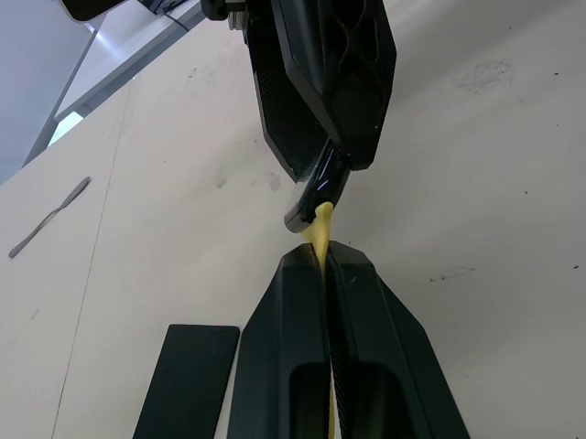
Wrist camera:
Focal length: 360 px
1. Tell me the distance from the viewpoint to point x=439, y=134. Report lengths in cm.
19 cm
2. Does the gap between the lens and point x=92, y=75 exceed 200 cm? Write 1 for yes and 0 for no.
0
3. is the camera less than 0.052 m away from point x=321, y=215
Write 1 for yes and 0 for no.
0
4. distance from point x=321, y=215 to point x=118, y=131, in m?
0.46 m
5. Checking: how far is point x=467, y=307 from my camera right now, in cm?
14 cm
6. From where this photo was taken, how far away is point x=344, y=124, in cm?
9 cm
